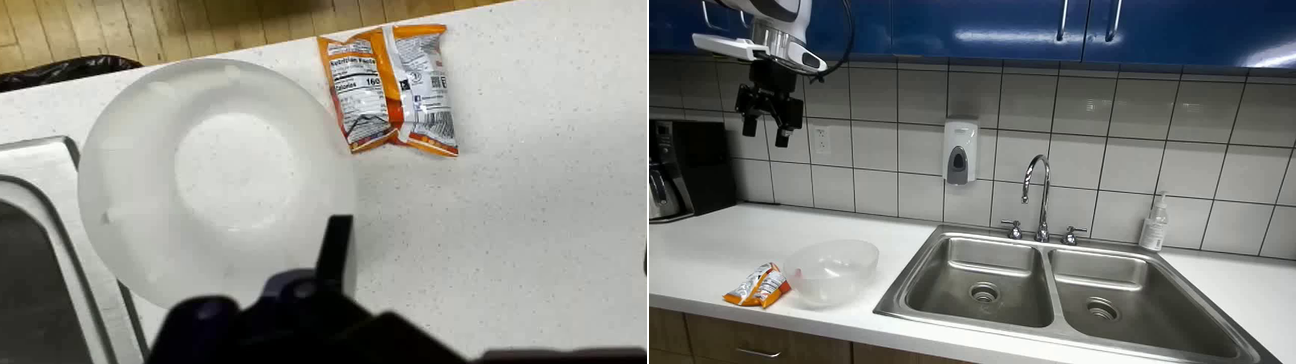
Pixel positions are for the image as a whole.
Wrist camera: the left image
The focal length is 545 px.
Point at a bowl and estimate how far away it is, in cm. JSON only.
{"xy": [135, 201], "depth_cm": 46.0}
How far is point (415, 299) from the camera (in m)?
0.552
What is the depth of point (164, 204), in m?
0.474
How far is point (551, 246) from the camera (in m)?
0.564
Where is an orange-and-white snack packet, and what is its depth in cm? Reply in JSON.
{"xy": [395, 88], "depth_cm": 45.5}
